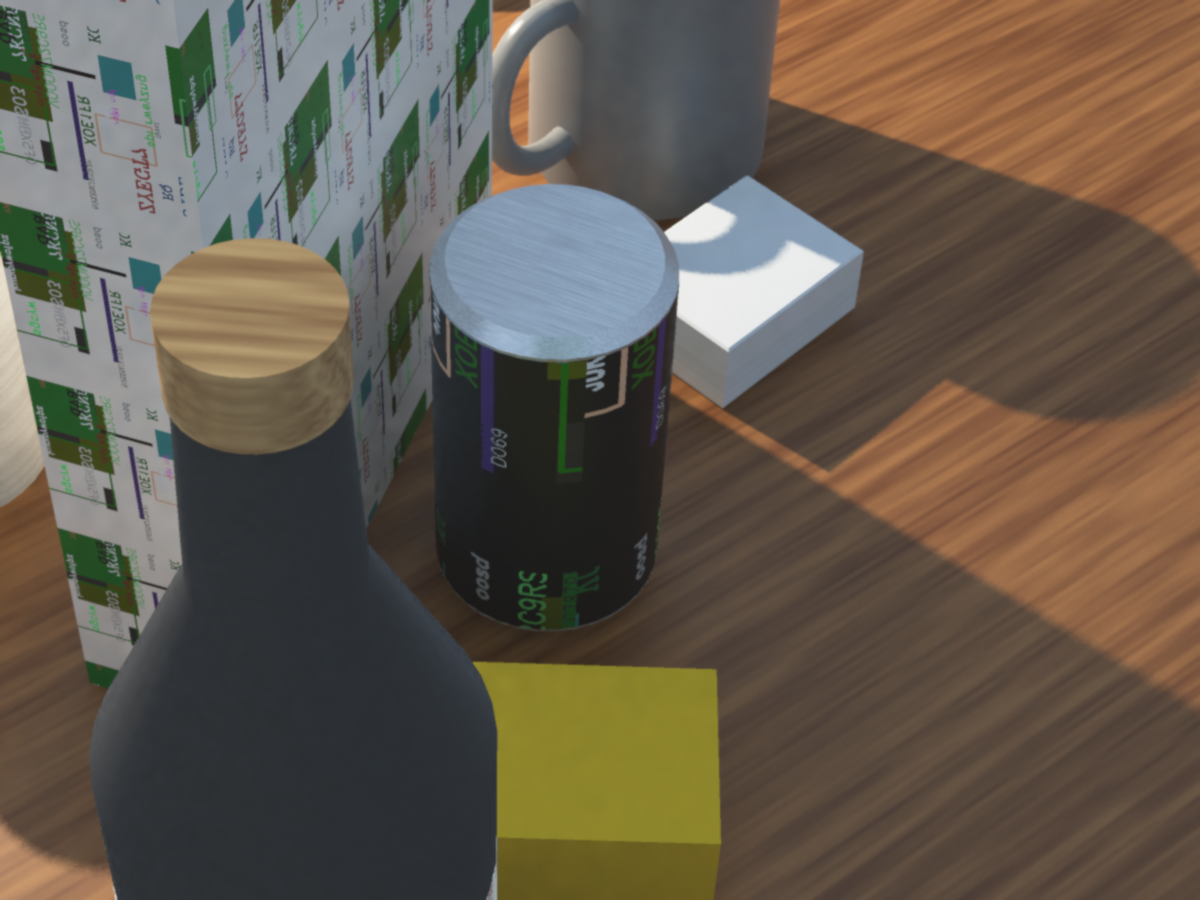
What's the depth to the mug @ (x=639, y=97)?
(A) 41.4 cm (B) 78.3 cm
B

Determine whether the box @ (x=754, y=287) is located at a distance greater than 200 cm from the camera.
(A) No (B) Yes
A

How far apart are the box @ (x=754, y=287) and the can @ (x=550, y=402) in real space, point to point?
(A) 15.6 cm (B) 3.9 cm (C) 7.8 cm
A

